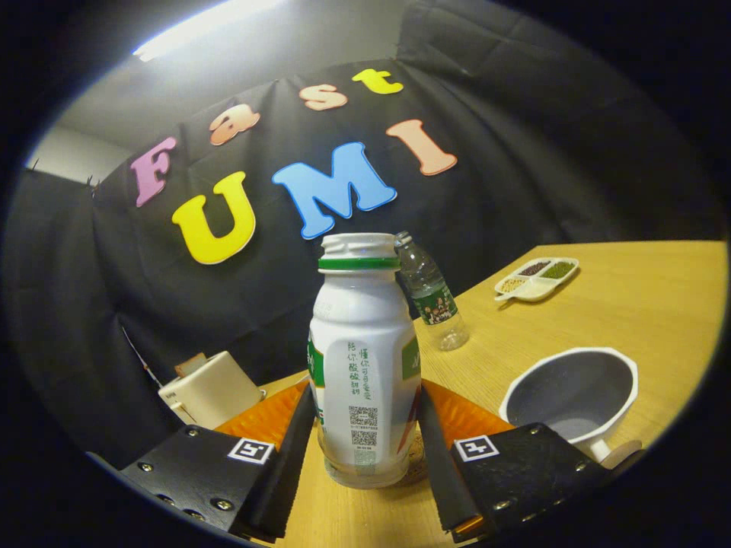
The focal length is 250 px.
- The spot at pixel (346,456): more than 50 millimetres from the lens or not?
= Yes.
- What's the depth to the capless white plastic bottle near (363,358)? I need it in mm.
= 93
- Determine whether the spot at pixel (265,225) is located at a distance greater than 2000 millimetres from the camera.
= No.
- How far is the capless white plastic bottle near (363,358) located from the spot at pixel (222,296)? I need it in mm.
= 727
- Would you say the spot at pixel (378,183) or the spot at pixel (331,376) is farther from the camera?
= spot at pixel (378,183)
- Tell me the distance from the viewpoint to the spot at pixel (196,246). I need it in mm.
= 669
